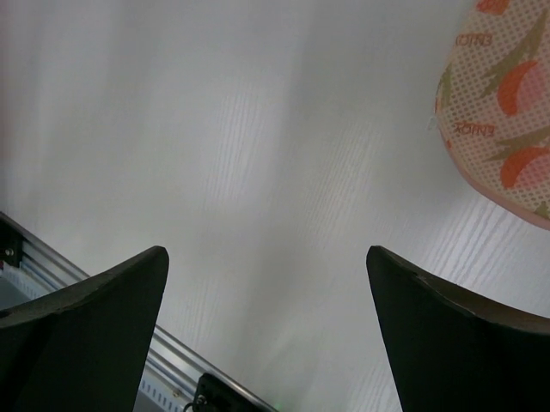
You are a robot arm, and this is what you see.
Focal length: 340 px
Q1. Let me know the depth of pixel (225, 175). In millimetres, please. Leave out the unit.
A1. 352

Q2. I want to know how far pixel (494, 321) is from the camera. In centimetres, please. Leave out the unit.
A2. 7.2

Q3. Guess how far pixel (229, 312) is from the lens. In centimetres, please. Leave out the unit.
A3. 39.3

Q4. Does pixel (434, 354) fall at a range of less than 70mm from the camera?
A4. no

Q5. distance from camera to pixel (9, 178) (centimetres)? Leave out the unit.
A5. 56.1

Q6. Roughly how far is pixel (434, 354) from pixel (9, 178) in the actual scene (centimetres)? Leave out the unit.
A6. 68.7

